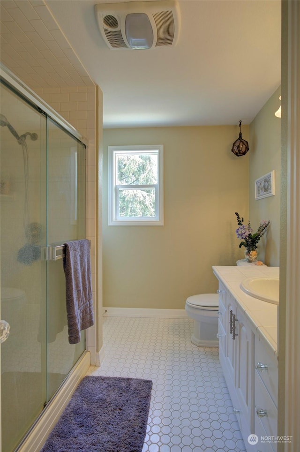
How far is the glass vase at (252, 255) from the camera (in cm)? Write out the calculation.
Edges: (251, 250), (251, 263)
Actual span: about 13.3 cm
Span in pixels = 263 - 250 = 13 px
Focal length: about 250 px
Distance from the camera = focal length * actual span / span in pixels = 250 * 13.3 / 13 = 255.8 cm
